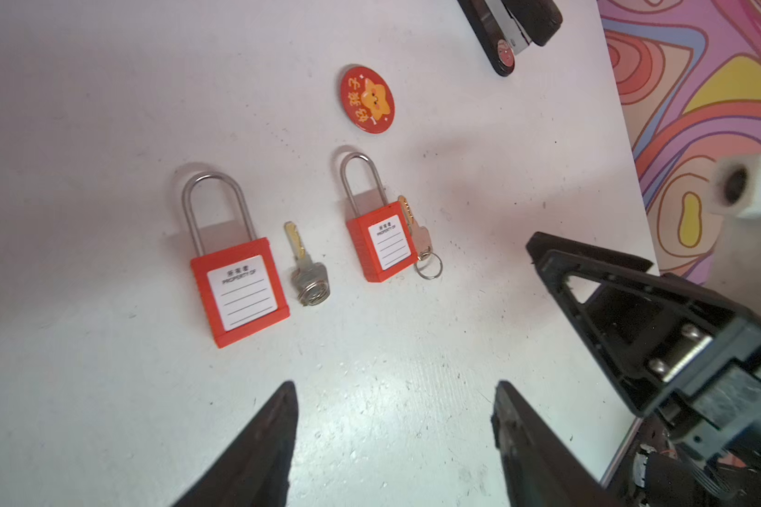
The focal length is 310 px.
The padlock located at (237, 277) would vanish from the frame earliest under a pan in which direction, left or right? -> right
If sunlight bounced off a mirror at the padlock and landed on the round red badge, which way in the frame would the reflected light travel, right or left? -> right
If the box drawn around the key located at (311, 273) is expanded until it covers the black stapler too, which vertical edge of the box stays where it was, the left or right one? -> left
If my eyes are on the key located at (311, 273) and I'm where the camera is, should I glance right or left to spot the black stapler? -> right
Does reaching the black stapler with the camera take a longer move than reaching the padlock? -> yes
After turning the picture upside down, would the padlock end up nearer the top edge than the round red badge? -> yes
